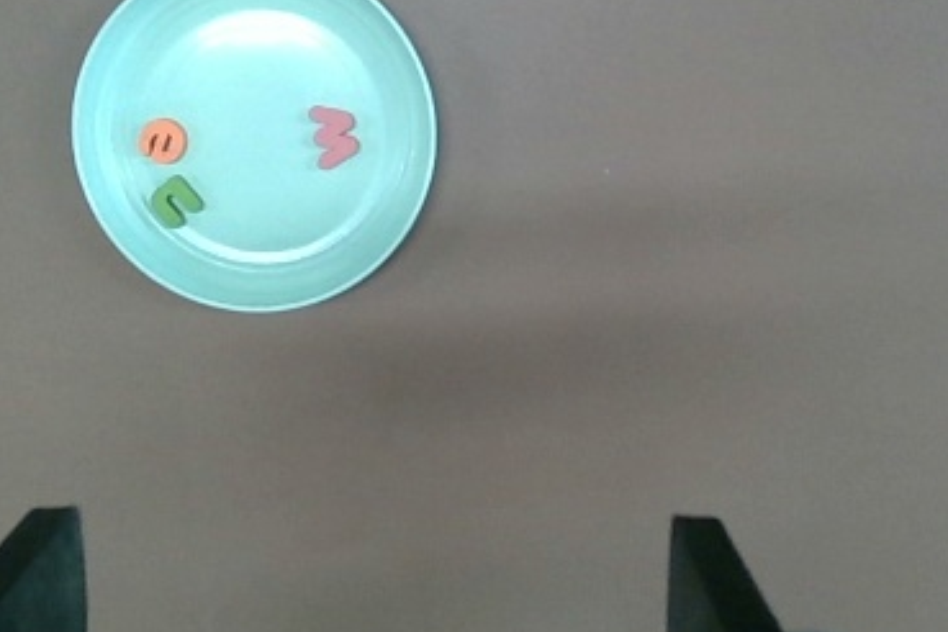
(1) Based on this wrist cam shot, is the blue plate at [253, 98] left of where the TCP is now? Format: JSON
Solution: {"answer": true}
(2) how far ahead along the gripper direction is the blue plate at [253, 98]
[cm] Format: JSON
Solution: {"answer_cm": 40.4}
